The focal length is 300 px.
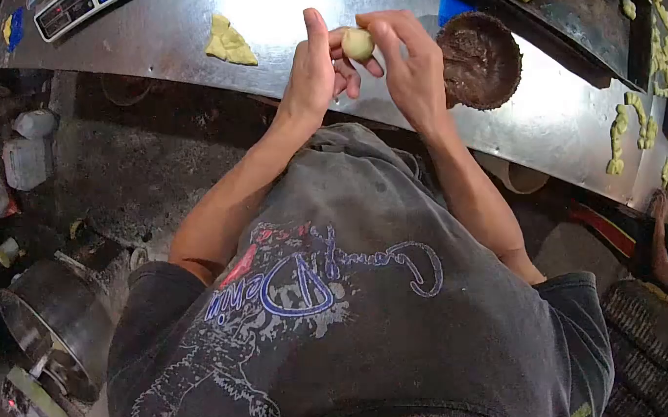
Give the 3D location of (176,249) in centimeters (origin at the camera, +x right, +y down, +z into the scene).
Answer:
(-20.1, 5.6, 34.6)

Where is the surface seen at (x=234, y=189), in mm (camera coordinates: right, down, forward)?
(-107, -19, 312)

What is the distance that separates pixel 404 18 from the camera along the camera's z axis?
0.258 m

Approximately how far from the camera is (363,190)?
30.5cm

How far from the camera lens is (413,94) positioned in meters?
0.284

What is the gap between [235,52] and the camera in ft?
1.648

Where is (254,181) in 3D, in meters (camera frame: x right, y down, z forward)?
(-0.083, -0.028, 0.307)

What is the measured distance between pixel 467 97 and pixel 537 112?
0.841 feet

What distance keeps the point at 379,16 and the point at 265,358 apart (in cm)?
31.3

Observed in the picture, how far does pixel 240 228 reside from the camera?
321 mm

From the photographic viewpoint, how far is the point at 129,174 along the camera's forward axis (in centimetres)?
129.9

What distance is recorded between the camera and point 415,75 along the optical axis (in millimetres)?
274

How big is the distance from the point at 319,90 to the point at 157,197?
138.7 cm

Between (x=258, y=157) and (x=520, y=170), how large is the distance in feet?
3.959

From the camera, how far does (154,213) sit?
137.2 cm

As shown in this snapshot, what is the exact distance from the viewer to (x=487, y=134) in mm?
628
